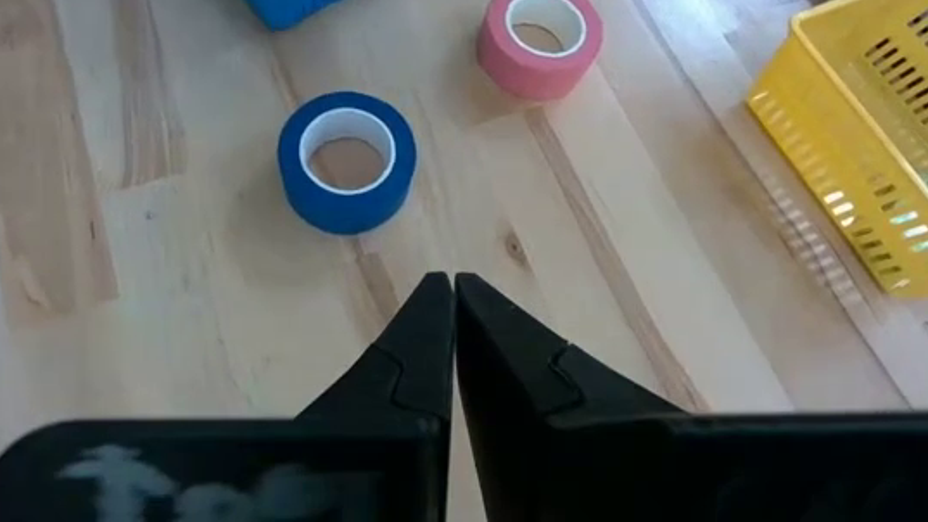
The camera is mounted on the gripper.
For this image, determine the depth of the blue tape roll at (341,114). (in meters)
Approximately 0.254 m.
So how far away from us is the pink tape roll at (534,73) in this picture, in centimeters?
Somewhere near 28.0 cm.
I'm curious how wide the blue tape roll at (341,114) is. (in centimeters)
5.8 cm wide.
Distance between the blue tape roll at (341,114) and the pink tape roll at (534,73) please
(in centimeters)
Approximately 9.9 cm.
